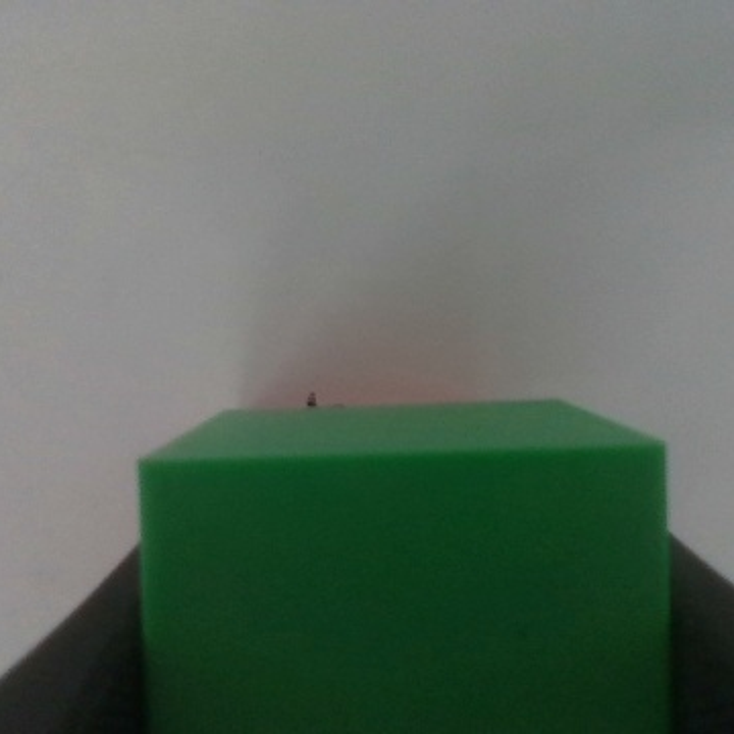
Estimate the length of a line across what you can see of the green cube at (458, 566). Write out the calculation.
Actual span ≈ 5.3 cm
Opposite edges: (141, 566), (669, 566)
Apparent span = 669 − 141 = 528 px
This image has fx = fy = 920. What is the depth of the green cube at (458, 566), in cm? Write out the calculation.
Depth = focal length × actual span / apparent span = 920 × 5.3 / 528 = 9.2 cm
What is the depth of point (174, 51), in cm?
16.9
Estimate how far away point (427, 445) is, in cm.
9.1
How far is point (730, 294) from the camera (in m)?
0.178
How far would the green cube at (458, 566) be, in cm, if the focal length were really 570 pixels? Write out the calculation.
Depth = focal length × actual span / apparent span = 570 × 5.3 / 528 = 5.7 cm
